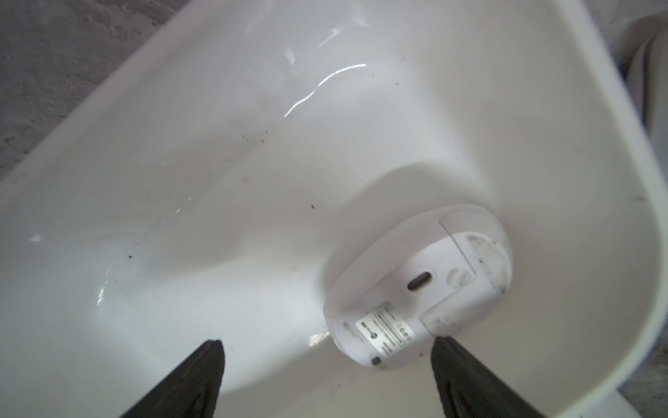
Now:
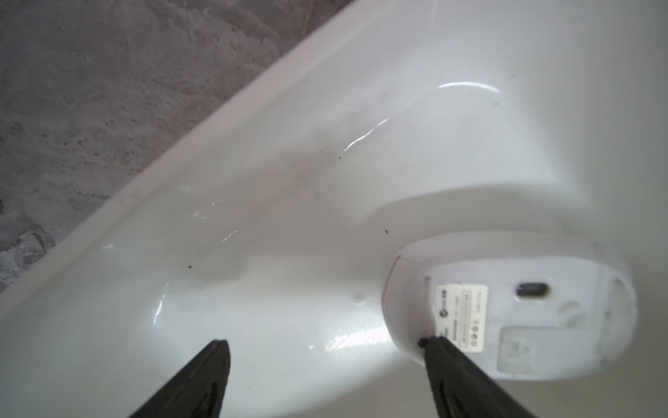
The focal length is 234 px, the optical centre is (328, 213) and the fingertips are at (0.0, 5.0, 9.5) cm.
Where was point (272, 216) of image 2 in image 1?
[206, 202]
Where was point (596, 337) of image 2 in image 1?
[485, 279]
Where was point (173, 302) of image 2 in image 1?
[118, 294]
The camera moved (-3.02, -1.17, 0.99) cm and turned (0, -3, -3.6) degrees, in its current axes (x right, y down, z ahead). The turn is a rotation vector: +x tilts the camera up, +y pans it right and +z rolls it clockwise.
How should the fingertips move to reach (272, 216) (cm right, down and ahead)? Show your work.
Same point in image 1: (206, 202)
Lens distortion: small
Without the rotation = (206, 202) rotated by (0, 3, 3.6) degrees = (222, 195)
Parallax in x = 222 - 272 = -50 px
Pixels from centre = 222 - 328 = -106 px
Depth = (focal length × move right - pixels from centre × move ahead) / parallax = (234 × (-3.02) - (-106) × 0.99) / (-50) = (-706.68 - (-104.94)) / (-50) = -601.74 / (-50) = 12.0 cm
Right of the camera = (x - centre x) × depth / focal length = (272 - 328) × 12.0 / 234 = -2.9 cm
Down from the camera = (y - centre y) × depth / focal length = (216 - 213) × 12.0 / 234 = 0.2 cm
From the fingertips = (right, down, depth) - fingertips = (-2.9, 0.2, 12.0) - (0.0, 5.0, 9.5) = (-2.9, -4.8, 2.5) cm
Would the fingertips close on that exact spot? no
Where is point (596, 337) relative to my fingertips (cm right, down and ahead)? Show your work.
Same point in image 1: (485, 279)
Lens distortion: small
Without the rotation = (485, 279) rotated by (0, 3, 3.6) degrees = (499, 292)
Parallax in x = 499 - 596 = -97 px
Pixels from centre = 499 - 328 = 171 px
Depth = (focal length × move right - pixels from centre × move ahead) / parallax = (234 × (-3.02) - 171 × 0.99) / (-97) = (-706.68 - 169.29) / (-97) = -875.97 / (-97) = 9.0 cm
Right of the camera ≈ 10.4 cm
Down from the camera ≈ 4.4 cm
From the fingertips = (right, down, depth) - fingertips = (10.4, 4.4, 9.0) - (0.0, 5.0, 9.5) = (10.4, -0.6, -0.5) cm
Would the fingertips close on that exact spot? no
